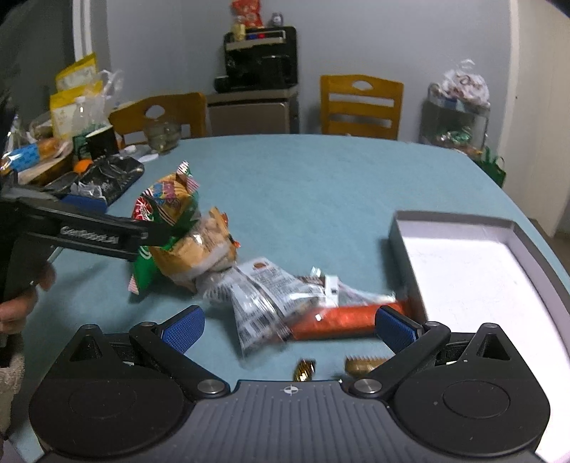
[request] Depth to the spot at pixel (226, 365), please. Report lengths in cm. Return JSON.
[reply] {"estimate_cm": 18.9}
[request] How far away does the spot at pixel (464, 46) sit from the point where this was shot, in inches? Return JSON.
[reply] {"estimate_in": 36.5}
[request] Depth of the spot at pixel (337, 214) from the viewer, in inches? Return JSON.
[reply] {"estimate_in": 13.8}
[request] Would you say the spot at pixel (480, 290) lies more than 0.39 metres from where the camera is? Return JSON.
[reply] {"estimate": false}
